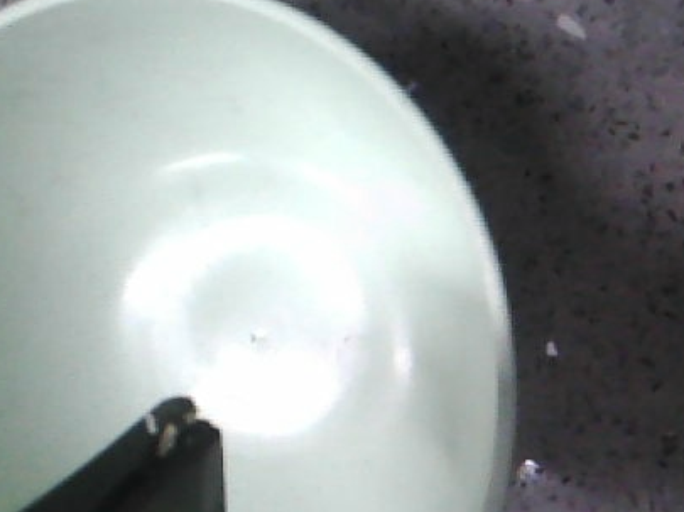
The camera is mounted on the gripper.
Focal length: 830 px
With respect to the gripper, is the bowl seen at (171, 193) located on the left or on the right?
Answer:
left
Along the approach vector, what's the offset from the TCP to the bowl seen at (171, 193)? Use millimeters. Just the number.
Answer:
83
